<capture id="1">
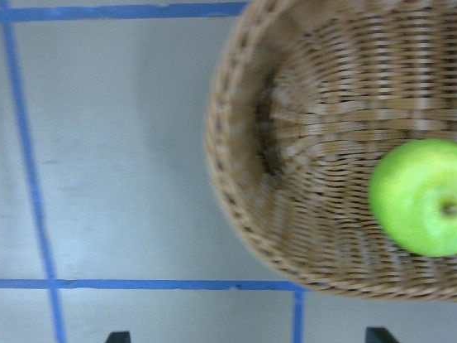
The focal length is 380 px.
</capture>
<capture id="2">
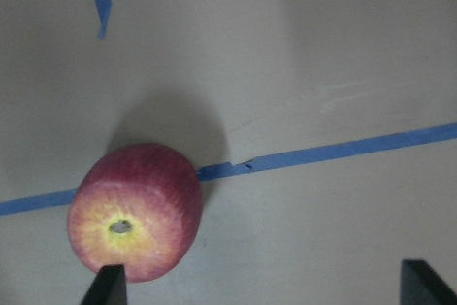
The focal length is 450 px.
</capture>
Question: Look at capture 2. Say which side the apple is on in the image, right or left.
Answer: Left

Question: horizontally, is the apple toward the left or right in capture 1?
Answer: Right

